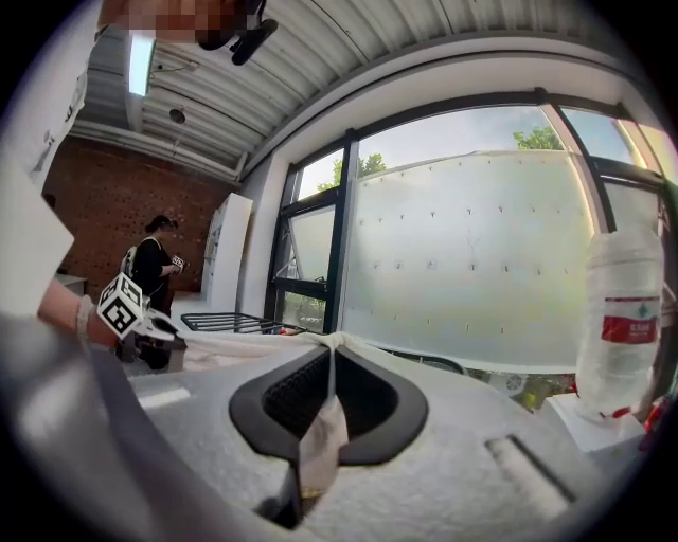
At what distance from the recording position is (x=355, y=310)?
3.571ft

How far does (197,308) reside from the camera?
1.21 m

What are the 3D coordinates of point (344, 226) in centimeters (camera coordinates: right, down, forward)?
(9.2, -31.1, 114.2)

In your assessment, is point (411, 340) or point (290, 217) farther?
point (290, 217)

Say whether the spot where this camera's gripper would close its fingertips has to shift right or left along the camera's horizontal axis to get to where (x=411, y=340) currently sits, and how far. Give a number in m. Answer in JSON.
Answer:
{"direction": "right", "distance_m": 0.463}

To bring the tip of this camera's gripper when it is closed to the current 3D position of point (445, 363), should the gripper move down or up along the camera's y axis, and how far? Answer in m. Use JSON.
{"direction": "down", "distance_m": 0.264}

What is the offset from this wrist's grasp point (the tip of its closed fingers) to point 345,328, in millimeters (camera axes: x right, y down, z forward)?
(106, 384, 1010)

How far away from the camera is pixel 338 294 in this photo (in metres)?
1.12

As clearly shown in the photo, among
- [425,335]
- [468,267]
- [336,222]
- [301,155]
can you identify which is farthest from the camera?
[301,155]

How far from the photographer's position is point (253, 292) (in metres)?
1.59

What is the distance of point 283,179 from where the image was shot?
5.804 ft

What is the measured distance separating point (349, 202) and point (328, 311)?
2.713ft

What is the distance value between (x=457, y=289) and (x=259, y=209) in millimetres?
1838

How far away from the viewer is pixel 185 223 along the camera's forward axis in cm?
179.0

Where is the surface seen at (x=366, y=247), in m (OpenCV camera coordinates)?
(0.236, -0.150, 1.100)

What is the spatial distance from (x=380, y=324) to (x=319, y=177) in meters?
1.52

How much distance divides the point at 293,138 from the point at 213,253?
4.829ft

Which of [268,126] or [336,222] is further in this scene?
[268,126]

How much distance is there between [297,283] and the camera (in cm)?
142.0

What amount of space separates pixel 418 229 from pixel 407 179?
1.239 ft

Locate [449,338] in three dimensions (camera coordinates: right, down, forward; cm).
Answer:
(61.8, 36.7, 69.3)

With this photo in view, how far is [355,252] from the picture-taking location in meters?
1.15

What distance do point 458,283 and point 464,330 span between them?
0.821 feet

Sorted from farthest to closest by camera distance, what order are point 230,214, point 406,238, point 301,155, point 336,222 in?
point 301,155, point 230,214, point 336,222, point 406,238

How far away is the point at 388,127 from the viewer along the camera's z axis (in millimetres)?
1049

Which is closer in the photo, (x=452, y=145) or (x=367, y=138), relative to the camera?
(x=452, y=145)

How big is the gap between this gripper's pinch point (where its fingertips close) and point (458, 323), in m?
0.90
